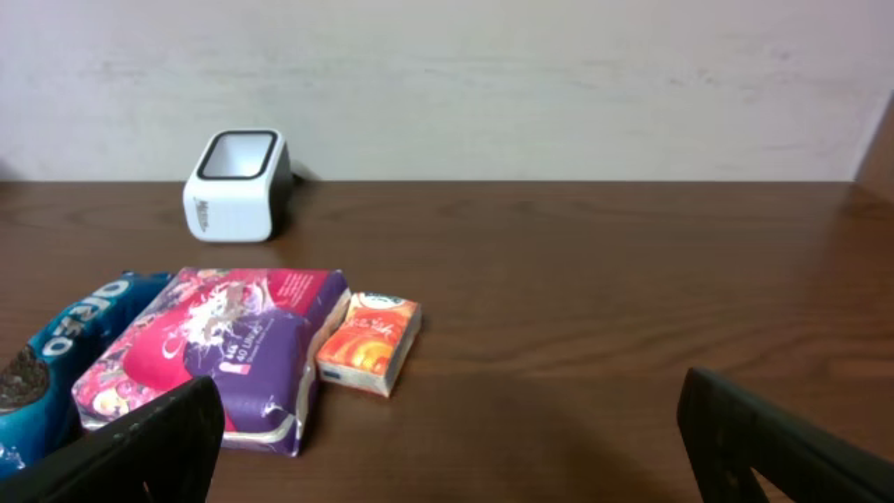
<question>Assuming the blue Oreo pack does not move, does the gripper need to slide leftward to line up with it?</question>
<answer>Yes.</answer>
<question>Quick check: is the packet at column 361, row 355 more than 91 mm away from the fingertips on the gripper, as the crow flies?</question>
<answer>Yes.</answer>
